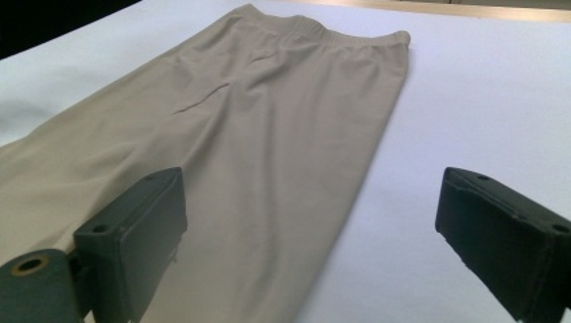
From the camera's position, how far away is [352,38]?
34.2 cm

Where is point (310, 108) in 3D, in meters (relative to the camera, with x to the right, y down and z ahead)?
(0.023, -0.047, 0.260)

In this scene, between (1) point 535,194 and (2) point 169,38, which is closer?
(1) point 535,194

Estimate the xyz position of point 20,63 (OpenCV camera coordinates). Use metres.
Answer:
(-0.375, -0.138, 0.413)

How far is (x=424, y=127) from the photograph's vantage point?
228 mm

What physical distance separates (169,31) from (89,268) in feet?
1.507

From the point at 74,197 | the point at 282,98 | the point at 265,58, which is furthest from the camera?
the point at 265,58

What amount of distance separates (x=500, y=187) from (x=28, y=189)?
0.297 meters

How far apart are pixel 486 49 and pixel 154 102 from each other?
1.141 feet

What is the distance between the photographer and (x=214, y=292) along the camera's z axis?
154 millimetres

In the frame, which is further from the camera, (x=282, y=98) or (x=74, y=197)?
(x=282, y=98)

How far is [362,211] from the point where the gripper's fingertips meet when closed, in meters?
0.082

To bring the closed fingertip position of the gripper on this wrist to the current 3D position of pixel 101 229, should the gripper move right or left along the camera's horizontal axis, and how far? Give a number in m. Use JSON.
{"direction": "left", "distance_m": 0.048}

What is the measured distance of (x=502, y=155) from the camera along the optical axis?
0.654 feet

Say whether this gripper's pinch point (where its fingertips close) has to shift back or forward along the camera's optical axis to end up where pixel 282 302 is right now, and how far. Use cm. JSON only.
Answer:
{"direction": "forward", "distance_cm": 3.5}

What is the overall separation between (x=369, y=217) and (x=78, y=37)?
0.539 metres

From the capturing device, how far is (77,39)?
461 mm

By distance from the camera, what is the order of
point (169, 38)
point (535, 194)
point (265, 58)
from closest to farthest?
point (535, 194)
point (265, 58)
point (169, 38)

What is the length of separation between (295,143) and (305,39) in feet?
0.582

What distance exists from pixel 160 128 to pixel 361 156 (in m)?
0.171

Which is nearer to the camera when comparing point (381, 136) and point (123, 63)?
point (381, 136)

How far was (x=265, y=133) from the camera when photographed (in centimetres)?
24.0

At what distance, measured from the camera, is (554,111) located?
0.740 feet

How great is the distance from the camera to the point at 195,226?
18.5cm

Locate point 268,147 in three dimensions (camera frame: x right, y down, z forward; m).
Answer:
(-0.013, -0.011, 0.230)

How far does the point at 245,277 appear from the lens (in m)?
0.158

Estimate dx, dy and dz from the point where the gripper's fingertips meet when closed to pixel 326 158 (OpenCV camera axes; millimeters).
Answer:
(22, -9, 103)
